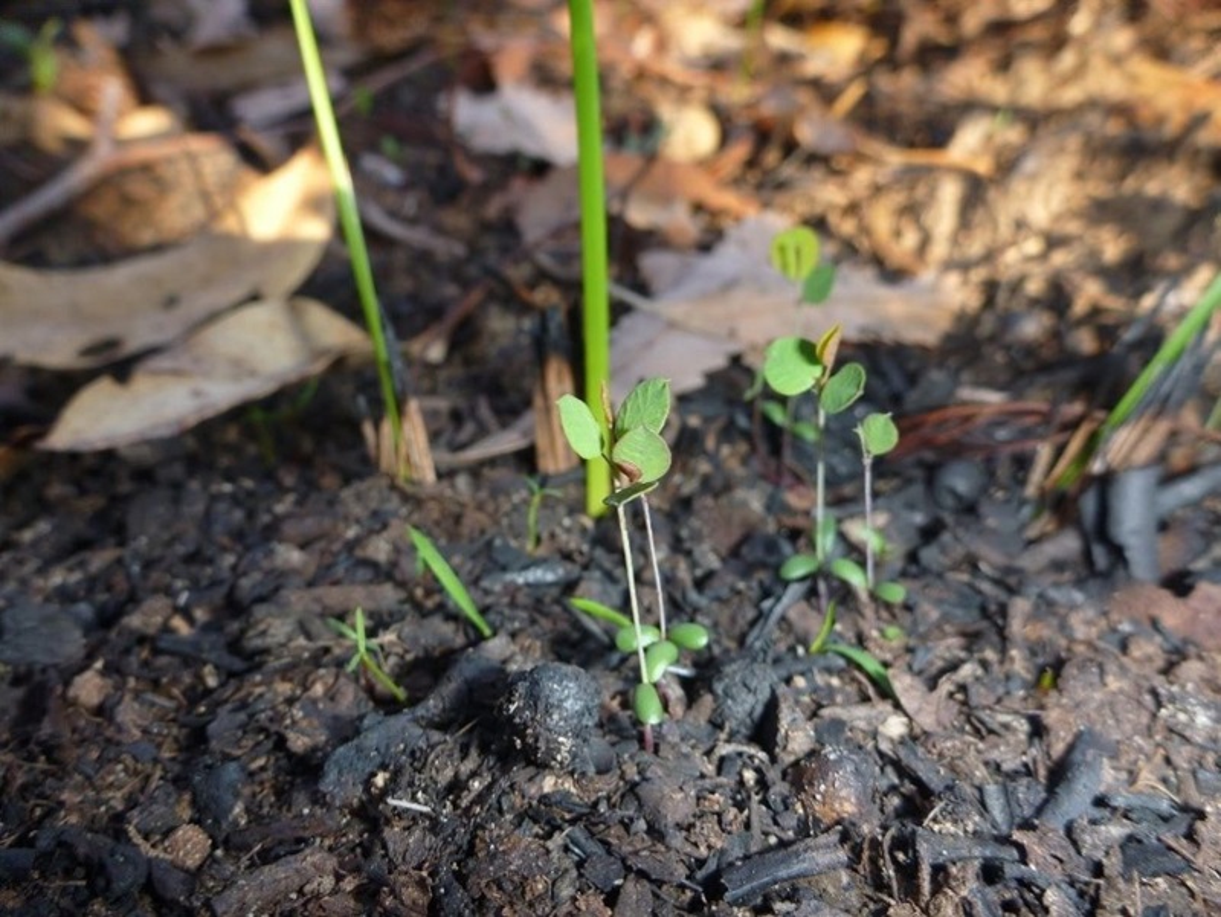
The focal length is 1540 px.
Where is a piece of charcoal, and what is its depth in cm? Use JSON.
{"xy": [782, 867], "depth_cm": 20.1}
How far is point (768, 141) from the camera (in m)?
0.354
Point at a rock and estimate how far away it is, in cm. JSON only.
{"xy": [553, 714], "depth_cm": 20.7}
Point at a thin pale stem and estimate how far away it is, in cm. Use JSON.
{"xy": [632, 589], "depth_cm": 21.2}
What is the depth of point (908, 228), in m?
0.321
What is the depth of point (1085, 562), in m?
0.245
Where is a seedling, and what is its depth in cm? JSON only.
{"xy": [631, 485], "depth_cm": 19.6}
